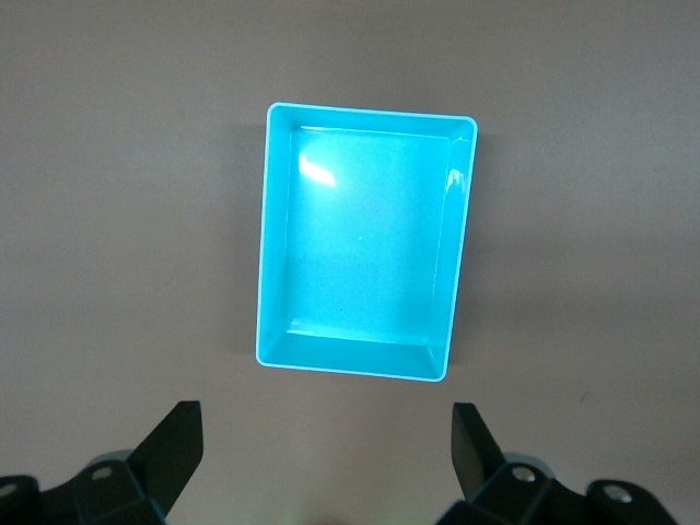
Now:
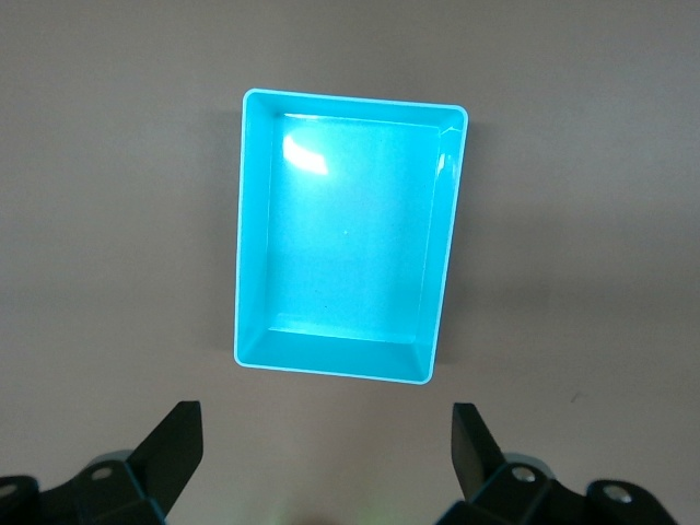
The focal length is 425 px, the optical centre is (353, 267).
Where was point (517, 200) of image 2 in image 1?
[524, 207]
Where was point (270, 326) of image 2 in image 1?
[288, 329]
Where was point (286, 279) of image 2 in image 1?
[303, 283]
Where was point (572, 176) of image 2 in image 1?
[576, 183]
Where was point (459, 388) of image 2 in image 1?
[472, 388]
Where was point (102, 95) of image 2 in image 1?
[131, 111]
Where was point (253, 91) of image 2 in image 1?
[277, 104]
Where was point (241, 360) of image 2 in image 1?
[262, 360]
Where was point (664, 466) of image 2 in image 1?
[673, 465]
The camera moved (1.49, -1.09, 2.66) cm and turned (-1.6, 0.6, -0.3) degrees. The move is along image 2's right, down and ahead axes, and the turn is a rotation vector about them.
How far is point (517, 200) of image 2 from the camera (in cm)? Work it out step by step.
Same point in image 1: (524, 207)
Lens distortion: small
Without the rotation = (524, 207) rotated by (1.6, -0.6, 0.3) degrees = (520, 196)
Disparity in y = 196 - 200 = -4 px, too small to triangulate
Depth ≈ 56.1 cm
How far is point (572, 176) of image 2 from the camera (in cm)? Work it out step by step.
Same point in image 1: (576, 183)
Lens distortion: small
Without the rotation = (576, 183) rotated by (1.6, -0.6, 0.3) degrees = (572, 172)
Disparity in y = 172 - 176 = -4 px, too small to triangulate
Depth ≈ 55.3 cm
